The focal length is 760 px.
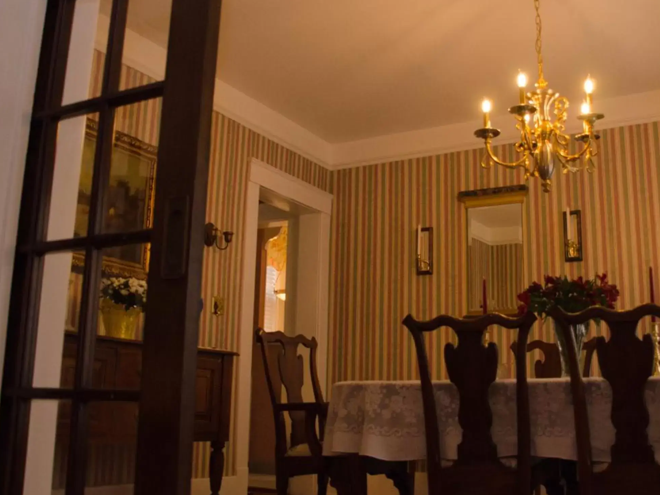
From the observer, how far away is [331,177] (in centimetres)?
662

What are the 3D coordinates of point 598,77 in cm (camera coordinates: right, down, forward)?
(186, -117, 512)

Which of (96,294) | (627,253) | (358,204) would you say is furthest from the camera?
(358,204)

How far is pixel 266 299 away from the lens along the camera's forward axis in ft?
24.8

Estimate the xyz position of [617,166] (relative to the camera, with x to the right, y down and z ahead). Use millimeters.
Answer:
(2095, -591, 5403)

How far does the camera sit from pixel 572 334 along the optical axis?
2.55 metres

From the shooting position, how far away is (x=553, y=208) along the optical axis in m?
5.55

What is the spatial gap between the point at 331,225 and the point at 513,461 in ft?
13.1

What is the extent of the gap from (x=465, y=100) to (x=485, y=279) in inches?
54.0

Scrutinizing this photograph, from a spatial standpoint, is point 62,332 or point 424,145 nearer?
point 62,332

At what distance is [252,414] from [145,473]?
5.34m

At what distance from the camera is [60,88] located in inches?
84.7

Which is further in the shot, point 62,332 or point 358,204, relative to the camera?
point 358,204

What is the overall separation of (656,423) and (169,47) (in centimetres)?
193

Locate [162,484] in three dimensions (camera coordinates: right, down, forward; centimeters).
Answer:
(-34, 48, 160)

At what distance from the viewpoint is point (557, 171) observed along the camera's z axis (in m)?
5.60

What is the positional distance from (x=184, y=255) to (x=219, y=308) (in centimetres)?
359

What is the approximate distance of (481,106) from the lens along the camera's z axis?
181 inches

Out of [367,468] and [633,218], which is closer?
[367,468]

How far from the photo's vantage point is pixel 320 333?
6.18 m

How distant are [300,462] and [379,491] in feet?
7.90

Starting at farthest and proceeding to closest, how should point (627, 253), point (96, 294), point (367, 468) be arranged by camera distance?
point (627, 253) > point (367, 468) > point (96, 294)

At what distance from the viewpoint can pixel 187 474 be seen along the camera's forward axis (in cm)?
162
